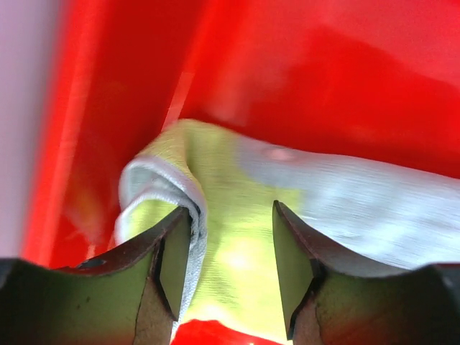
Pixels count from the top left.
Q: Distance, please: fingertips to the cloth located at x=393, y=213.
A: The gap between the jaw tips and the cloth located at x=393, y=213 is about 8.4cm.
